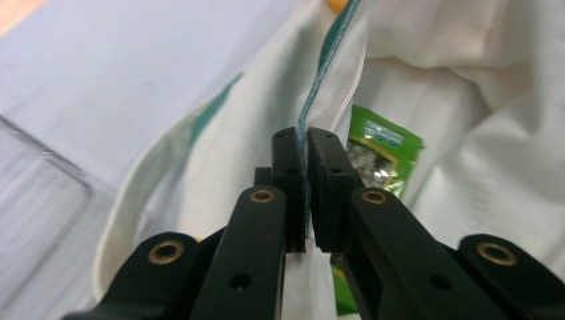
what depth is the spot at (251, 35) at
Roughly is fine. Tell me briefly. Roughly 26 centimeters from the viewpoint.
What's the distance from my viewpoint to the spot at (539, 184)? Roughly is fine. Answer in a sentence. It's 18 centimeters away.
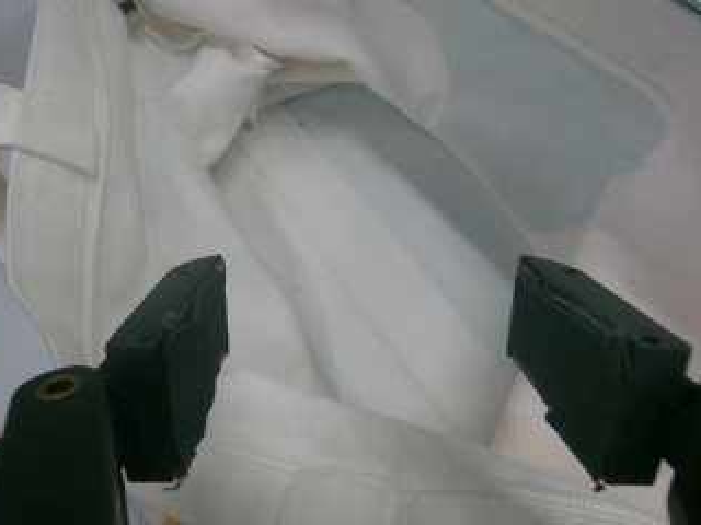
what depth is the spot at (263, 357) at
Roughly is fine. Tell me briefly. Roughly 19 centimeters from the viewpoint.
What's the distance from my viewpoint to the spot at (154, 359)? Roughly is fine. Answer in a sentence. It's 7 centimeters away.
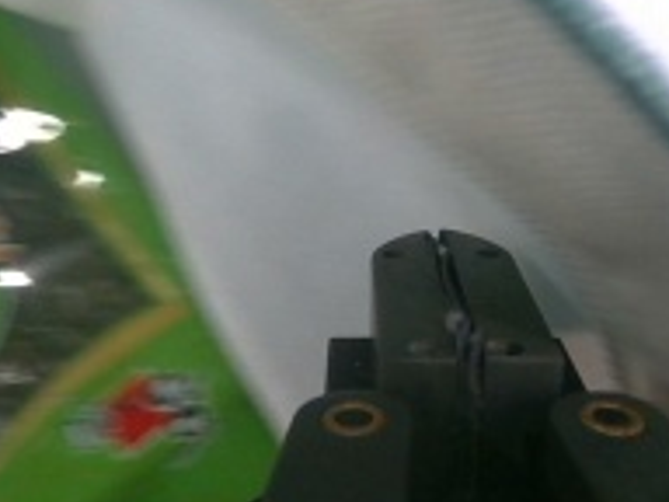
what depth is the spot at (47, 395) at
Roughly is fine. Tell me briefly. Roughly 14 centimeters from the viewpoint.
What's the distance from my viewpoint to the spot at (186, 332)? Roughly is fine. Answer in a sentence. It's 14 centimeters away.
